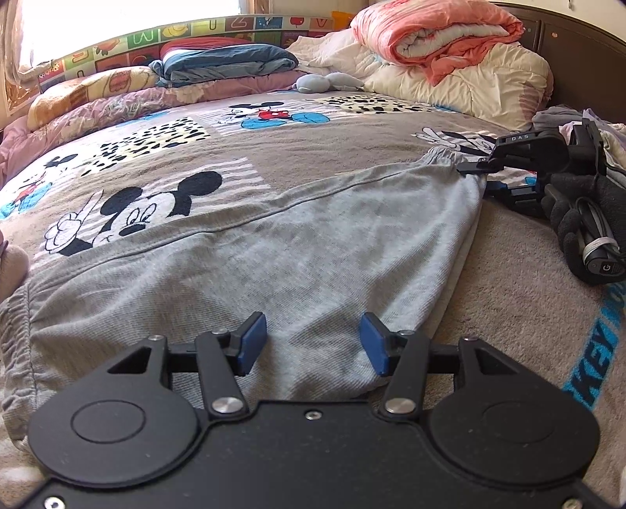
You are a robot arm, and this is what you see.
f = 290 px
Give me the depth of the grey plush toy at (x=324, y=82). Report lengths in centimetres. I'd say 91.8 centimetres.
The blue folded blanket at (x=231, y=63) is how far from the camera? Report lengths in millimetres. About 941 millimetres from the camera.
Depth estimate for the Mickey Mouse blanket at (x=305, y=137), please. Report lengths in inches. About 17.5 inches.
